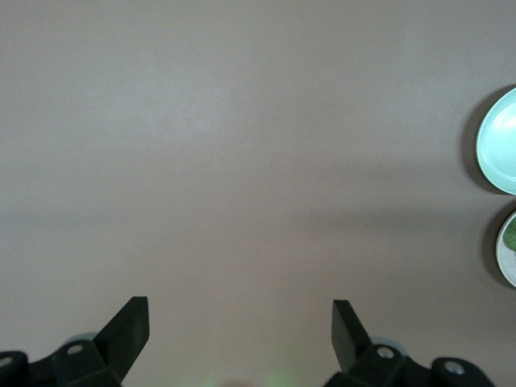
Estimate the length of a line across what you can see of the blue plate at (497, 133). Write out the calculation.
Real size: about 14.7 cm
Opposite edges: (496, 102), (496, 186)
Size in the image = 186 - 102 = 84 px
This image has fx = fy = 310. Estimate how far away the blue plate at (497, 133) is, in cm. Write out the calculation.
Depth = focal length * real size / size in the image = 310 * 14.7 / 84 = 54.2 cm
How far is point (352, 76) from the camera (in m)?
0.554
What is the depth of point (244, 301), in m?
0.651
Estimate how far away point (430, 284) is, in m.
0.624
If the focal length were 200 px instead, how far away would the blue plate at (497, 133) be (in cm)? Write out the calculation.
Depth = focal length * real size / size in the image = 200 * 14.7 / 84 = 35.0 cm
